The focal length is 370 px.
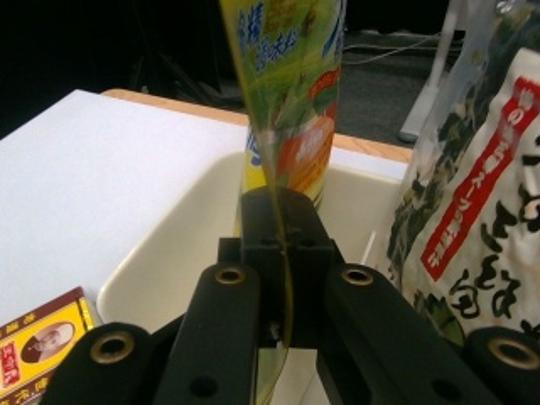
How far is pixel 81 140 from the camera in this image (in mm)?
401

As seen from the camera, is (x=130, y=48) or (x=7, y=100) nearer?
(x=7, y=100)

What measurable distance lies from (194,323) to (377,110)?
61.55 inches

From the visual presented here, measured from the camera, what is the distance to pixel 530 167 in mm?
113

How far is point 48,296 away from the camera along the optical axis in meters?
0.261

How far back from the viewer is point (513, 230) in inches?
4.62

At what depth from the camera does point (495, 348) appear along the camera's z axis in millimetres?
60

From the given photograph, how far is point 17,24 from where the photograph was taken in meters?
0.947

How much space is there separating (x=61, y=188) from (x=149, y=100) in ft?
0.647

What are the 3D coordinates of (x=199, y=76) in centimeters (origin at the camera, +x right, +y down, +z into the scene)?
(-28.4, -50.8, 145.9)

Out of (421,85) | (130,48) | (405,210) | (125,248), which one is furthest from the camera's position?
(421,85)

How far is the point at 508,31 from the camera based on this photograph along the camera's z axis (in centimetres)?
12.4

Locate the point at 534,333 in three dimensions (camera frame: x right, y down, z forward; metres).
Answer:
(0.075, 0.037, 0.111)

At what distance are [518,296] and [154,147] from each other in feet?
1.128

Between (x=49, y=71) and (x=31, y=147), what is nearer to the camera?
(x=31, y=147)

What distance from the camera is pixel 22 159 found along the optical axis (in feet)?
1.259

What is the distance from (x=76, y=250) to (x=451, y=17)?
1.498m
